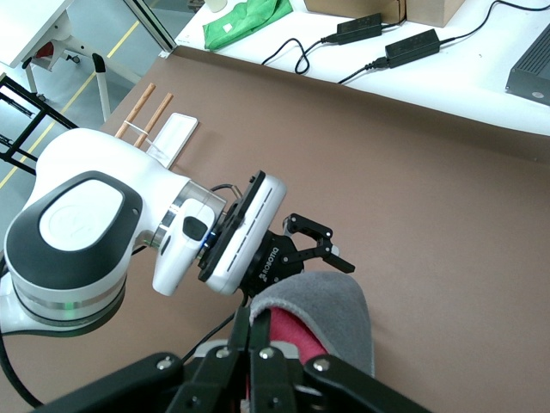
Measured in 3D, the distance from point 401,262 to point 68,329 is 49.2 cm.
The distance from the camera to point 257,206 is 36.4 cm.
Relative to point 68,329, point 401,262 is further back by 25.5 cm.
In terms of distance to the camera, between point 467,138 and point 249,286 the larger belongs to point 467,138.
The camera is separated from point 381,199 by 64.1 cm.
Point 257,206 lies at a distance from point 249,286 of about 9.5 cm.
